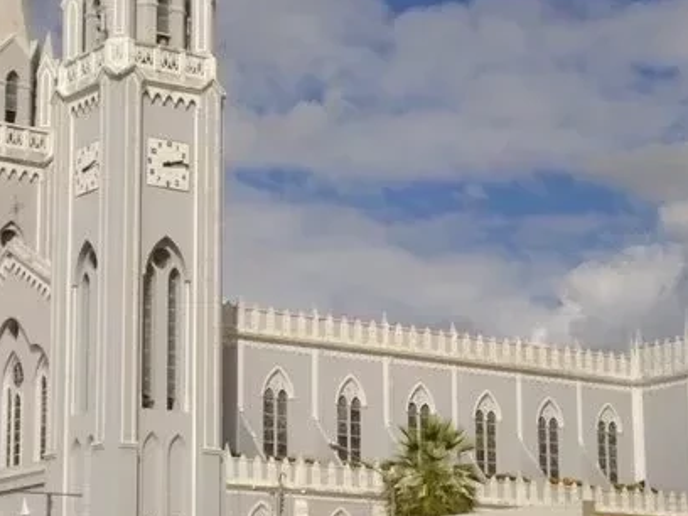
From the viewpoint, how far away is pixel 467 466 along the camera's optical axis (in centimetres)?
5885

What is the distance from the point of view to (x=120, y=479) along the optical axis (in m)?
59.5

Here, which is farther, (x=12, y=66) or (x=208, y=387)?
(x=12, y=66)

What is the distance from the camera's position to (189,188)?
62917mm

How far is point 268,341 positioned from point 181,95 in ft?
31.6

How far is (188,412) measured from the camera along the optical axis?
6143cm

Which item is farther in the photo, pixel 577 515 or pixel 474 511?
pixel 474 511

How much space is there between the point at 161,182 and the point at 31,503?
11.5m

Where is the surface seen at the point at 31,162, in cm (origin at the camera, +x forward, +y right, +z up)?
(7335, -1172, 357)

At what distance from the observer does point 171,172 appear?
62.7 metres

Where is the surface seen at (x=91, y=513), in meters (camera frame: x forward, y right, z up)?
(59.68, -7.65, -7.76)

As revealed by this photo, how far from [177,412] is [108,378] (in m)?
2.67

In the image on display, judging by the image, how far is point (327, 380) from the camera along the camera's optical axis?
69.1 metres

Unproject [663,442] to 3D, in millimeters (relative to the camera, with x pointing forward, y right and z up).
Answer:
(75684, 12156, -7026)

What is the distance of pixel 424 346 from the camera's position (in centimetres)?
7187

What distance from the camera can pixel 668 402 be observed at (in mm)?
75788

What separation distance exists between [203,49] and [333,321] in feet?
37.3

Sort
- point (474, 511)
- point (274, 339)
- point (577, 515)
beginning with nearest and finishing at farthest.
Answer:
point (577, 515) < point (474, 511) < point (274, 339)

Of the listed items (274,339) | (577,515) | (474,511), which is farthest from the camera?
(274,339)

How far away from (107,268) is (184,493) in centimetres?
736

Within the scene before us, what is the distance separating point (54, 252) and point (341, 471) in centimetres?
1190

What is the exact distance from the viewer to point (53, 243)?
65172mm

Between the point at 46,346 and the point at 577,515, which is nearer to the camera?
the point at 577,515
